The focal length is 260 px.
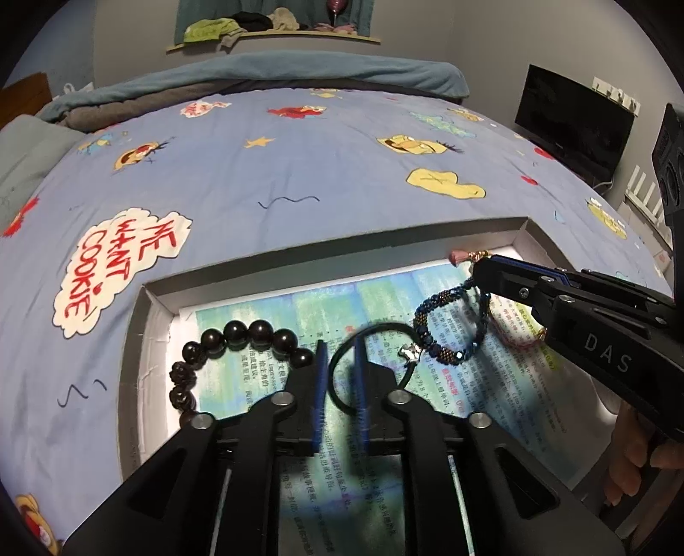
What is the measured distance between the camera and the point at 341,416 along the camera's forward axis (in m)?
0.119

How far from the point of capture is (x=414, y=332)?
151 mm

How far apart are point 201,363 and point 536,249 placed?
0.260 meters

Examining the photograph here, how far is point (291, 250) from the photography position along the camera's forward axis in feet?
0.483

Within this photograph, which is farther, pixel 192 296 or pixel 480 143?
pixel 480 143

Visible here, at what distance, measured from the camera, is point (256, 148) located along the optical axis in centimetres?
32.6

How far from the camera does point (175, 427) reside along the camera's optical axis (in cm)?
10.3

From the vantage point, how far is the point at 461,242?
183 millimetres

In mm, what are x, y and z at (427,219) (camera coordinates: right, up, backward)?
(79, 58, -231)

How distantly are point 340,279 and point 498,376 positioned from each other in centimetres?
12.0

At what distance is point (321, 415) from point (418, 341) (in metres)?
0.088

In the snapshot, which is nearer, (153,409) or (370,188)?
(153,409)

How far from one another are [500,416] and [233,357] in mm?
157

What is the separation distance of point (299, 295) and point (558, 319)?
0.460ft

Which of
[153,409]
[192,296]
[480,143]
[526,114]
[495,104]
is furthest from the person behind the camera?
[495,104]

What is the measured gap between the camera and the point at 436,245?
0.178 meters

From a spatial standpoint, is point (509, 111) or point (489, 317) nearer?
point (489, 317)

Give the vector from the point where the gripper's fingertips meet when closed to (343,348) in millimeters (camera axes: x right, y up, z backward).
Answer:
(1, -2, -13)

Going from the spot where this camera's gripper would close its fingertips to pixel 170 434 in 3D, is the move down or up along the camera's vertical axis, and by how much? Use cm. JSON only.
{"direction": "down", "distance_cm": 4.5}

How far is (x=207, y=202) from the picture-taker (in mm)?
229

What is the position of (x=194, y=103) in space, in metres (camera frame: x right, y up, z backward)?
(-0.411, 0.498, -0.522)

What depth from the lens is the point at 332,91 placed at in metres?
0.701

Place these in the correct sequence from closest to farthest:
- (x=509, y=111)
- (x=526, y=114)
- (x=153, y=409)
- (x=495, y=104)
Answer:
(x=153, y=409)
(x=526, y=114)
(x=509, y=111)
(x=495, y=104)

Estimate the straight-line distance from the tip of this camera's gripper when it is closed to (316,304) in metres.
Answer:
0.040

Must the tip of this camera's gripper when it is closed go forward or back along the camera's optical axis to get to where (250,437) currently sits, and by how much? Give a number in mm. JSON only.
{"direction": "back", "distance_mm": 71}

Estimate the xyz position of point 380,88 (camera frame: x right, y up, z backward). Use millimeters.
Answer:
(145, 729, -786)
